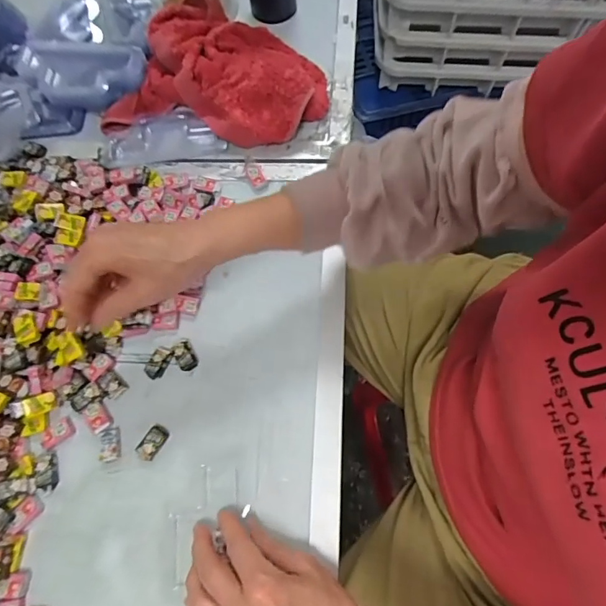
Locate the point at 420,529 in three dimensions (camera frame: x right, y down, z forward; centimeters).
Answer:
(11.8, 22.6, 45.0)

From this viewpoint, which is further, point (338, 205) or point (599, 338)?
point (338, 205)

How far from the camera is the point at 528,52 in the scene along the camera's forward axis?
2.364ft

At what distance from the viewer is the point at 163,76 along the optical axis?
51.9 cm

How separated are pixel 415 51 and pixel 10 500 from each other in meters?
0.811

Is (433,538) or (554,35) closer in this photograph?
(433,538)

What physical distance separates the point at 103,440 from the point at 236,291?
17.7 centimetres

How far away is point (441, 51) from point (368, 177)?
54.5 centimetres

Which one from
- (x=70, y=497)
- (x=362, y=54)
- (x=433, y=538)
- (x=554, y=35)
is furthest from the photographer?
(x=362, y=54)

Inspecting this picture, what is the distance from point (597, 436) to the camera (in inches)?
8.68

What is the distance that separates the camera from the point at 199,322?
44.2 centimetres

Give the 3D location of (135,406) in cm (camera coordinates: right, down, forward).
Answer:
(-15.3, 9.4, 41.6)

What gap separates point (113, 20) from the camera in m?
0.573

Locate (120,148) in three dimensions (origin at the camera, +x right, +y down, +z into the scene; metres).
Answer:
(-0.214, -0.181, 0.520)

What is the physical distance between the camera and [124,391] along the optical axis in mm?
421

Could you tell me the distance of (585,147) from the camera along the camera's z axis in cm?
22.0

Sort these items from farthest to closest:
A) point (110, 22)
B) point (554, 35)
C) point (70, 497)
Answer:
point (554, 35) → point (110, 22) → point (70, 497)

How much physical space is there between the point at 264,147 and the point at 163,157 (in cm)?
12.4

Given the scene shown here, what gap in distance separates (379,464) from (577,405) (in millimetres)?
794

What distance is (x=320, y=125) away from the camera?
518 mm

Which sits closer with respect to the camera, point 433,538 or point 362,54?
point 433,538

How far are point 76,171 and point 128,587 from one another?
419mm

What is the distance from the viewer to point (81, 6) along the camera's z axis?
0.586 metres
